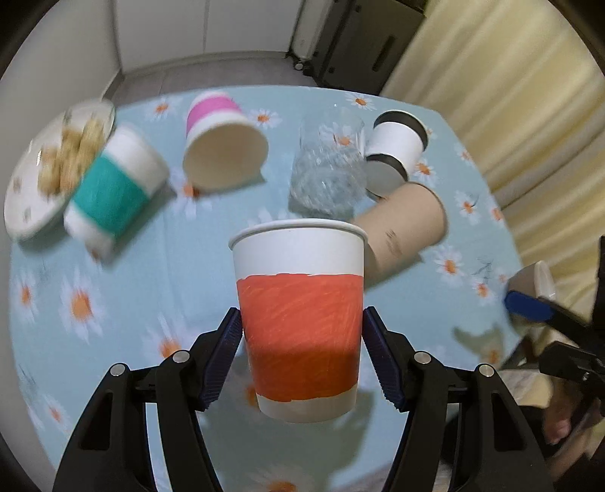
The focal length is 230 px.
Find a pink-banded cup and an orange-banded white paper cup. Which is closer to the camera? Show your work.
Pink-banded cup: pixel (223, 151), depth: about 16.8 cm
Orange-banded white paper cup: pixel (300, 326), depth: about 9.2 cm
Comparison: 9.2 < 16.8
Answer: orange-banded white paper cup
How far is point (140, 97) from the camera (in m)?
0.750
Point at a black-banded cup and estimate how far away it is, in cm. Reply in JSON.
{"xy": [396, 147], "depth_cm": 21.1}
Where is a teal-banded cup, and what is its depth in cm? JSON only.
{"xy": [113, 193], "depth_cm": 12.8}
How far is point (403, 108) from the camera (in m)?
0.362
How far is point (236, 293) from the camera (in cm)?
18.1
